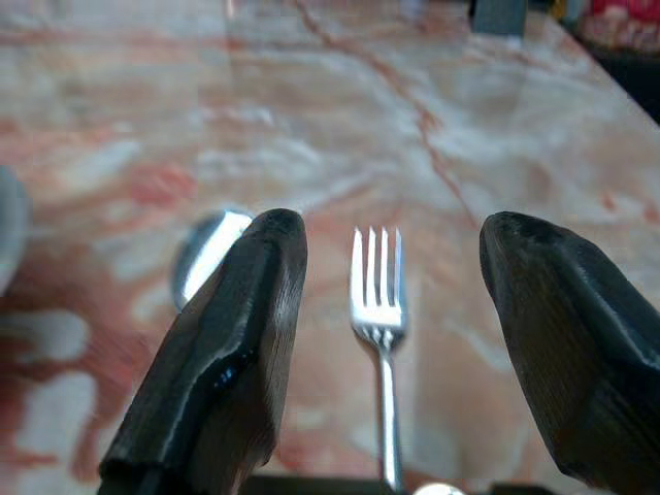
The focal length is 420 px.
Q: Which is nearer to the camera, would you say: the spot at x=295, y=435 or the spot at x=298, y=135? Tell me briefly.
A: The spot at x=295, y=435 is nearer.
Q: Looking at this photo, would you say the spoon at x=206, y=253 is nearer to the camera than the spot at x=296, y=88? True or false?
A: true
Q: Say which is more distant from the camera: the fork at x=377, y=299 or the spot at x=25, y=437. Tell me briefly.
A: The fork at x=377, y=299.
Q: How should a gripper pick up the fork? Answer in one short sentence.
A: Close the fingers gently around its handle and lift it slowly.
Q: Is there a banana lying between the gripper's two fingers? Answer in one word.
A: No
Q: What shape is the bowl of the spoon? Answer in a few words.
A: A rounded oval
